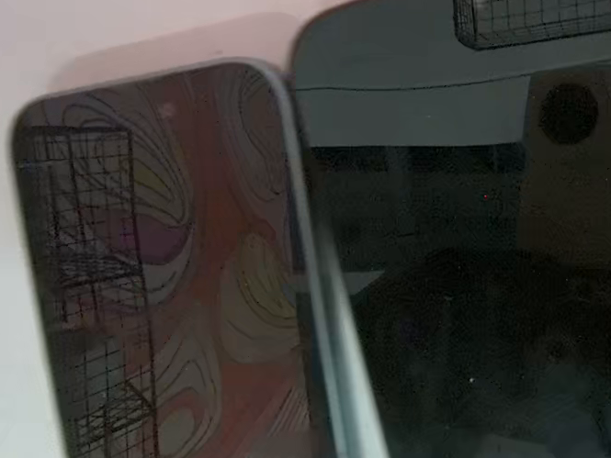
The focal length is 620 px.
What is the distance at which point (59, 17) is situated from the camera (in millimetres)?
166

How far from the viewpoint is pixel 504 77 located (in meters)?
0.120

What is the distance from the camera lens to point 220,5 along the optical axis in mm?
149

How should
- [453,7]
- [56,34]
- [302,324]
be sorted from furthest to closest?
[56,34], [302,324], [453,7]

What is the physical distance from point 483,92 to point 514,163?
15 millimetres

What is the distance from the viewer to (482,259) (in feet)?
0.418

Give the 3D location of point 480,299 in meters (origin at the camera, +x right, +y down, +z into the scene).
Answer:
(0.038, 0.014, 0.129)

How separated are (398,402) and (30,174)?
0.100 meters

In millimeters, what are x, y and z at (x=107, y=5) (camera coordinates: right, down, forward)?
(-45, -51, 160)

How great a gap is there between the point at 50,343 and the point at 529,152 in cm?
12.1

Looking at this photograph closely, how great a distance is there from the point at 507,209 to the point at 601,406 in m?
0.044

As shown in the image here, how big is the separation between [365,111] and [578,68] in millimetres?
46

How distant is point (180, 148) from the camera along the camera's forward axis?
0.149 meters

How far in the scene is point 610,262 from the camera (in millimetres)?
117

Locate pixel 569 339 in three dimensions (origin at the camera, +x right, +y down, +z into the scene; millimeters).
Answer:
(56, 22, 123)

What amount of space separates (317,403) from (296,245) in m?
0.034

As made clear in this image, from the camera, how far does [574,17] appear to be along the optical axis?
0.370 ft

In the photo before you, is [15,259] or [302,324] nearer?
[302,324]

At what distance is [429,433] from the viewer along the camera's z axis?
138mm

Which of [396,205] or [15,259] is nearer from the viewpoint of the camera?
[396,205]

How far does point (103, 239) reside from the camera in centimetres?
15.9

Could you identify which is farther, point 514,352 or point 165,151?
point 165,151

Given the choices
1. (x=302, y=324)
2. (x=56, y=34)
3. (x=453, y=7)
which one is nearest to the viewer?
(x=453, y=7)
